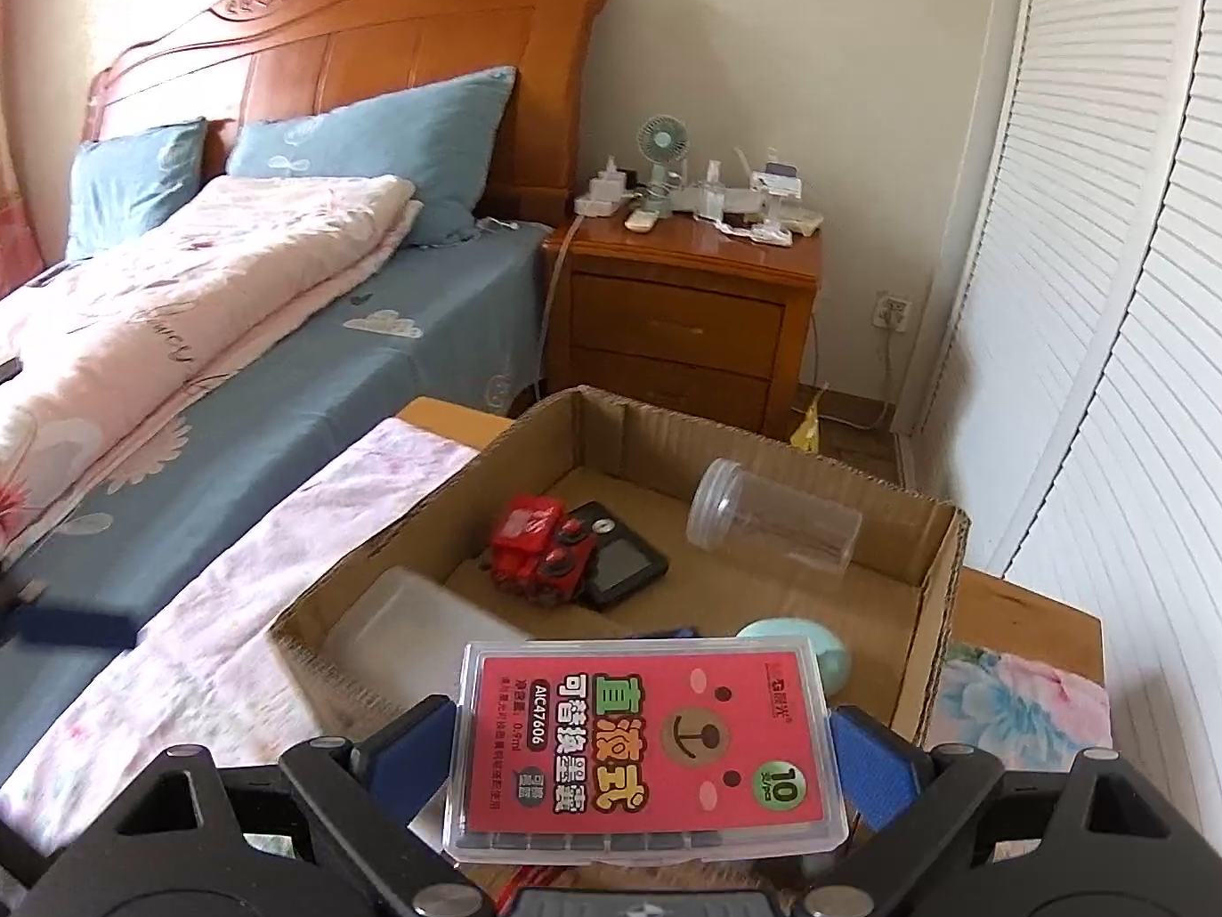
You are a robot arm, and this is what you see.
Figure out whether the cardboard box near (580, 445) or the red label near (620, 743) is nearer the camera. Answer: the red label
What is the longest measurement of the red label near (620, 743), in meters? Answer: around 0.070 m
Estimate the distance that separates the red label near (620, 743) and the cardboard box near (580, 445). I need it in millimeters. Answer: around 319 mm
